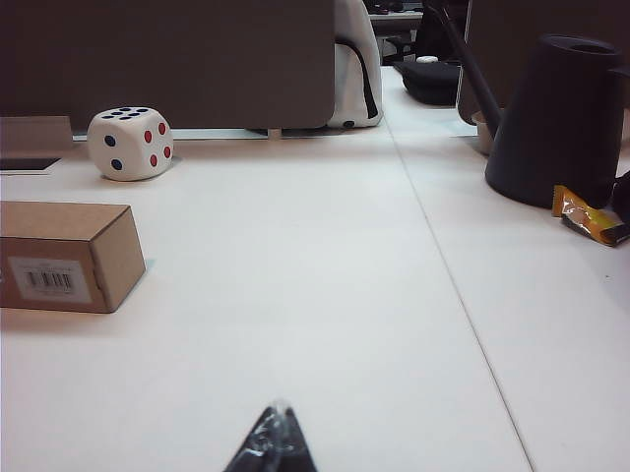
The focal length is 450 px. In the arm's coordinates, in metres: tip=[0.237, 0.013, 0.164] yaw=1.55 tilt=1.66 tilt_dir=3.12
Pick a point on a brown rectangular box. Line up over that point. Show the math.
Brown rectangular box: at (71, 256)
Where the gripper would land: below the image
Gap right in the image ~ -0.186 m
Gap up in the image ~ 0.220 m
Image right, in the arm's axes = (cos(yaw), sin(yaw)) = (cos(1.55), sin(1.55)) = (0.021, 1.000)
Image up, in the arm's axes = (-sin(yaw), cos(yaw)) = (-1.000, 0.021)
Move = gap right * image right + gap up * image up = -0.186 * (0.021, 1.000) + 0.220 * (-1.000, 0.021) = (-0.224, -0.181) m
Goal = tip + move = (0.237, 0.013) + (-0.224, -0.181) = (0.013, -0.168) m
Length of the move = sqrt((-0.224)**2 + (-0.181)**2) = 0.288 m
Lined up already (within 0.02 m)? 0.288 >= 0.02, so no
